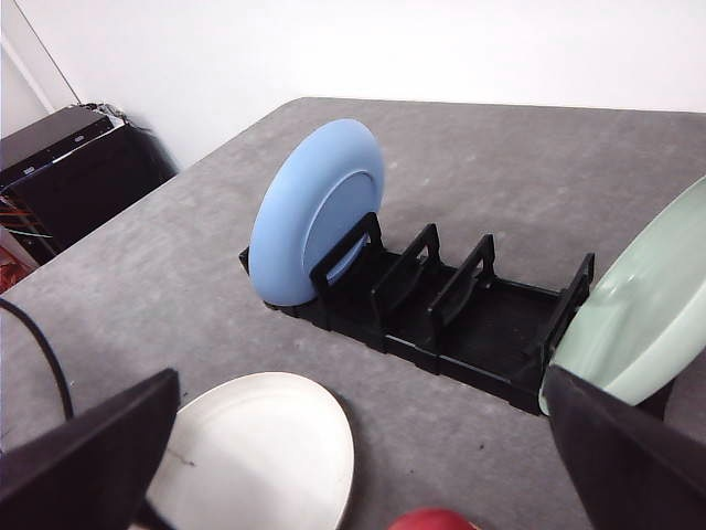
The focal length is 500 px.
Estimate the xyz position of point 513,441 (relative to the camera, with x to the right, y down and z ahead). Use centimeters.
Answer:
(11.2, 13.2, 37.2)

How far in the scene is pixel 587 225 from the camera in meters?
0.52

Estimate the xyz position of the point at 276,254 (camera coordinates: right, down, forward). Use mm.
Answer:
(-74, -8, 426)

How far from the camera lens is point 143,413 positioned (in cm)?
10.0

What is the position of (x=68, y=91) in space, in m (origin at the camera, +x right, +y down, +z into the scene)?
(-1.102, -0.647, 1.880)

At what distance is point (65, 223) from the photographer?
5.561 ft

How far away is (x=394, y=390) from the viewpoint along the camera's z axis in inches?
17.17

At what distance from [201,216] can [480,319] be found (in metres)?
0.50

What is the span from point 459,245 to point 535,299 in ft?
0.40

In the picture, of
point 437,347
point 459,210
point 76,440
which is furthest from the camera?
point 459,210

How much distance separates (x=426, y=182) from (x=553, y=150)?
166 millimetres

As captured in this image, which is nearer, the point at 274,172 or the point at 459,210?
the point at 459,210

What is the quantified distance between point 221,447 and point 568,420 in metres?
0.39

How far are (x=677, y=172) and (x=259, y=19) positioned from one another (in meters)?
0.80

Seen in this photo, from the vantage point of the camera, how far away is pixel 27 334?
0.67 m

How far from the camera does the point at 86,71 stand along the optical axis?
1675mm

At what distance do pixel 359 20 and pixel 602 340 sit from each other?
2.250ft

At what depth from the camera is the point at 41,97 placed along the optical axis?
80.49 inches

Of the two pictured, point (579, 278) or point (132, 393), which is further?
point (579, 278)

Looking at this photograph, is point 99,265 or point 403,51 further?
point 403,51

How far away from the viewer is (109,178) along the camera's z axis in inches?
69.27

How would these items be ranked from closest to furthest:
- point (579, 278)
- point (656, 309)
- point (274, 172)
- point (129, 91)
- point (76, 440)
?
point (76, 440), point (656, 309), point (579, 278), point (274, 172), point (129, 91)

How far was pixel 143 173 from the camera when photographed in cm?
184.4
